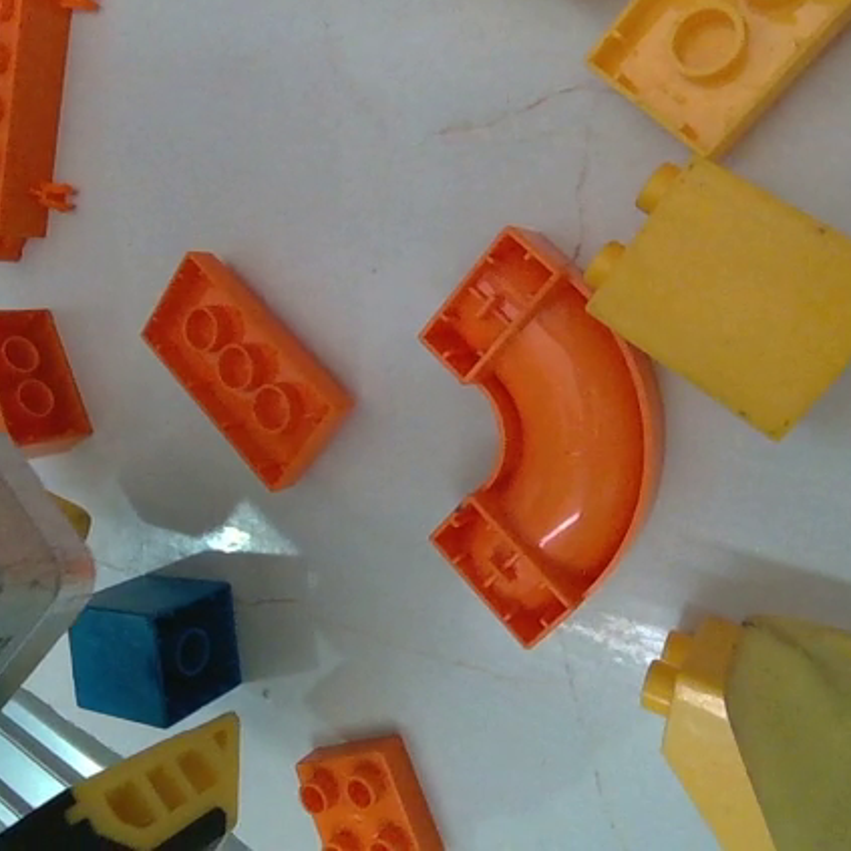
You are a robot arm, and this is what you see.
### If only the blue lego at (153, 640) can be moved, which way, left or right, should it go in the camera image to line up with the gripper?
right

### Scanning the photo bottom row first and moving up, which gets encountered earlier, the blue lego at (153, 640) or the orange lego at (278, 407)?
the blue lego

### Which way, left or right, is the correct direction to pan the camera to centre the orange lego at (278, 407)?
left

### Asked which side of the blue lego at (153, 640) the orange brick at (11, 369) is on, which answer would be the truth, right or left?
left

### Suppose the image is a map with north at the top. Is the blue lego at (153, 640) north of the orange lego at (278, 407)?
no

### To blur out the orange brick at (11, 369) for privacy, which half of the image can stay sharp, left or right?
right

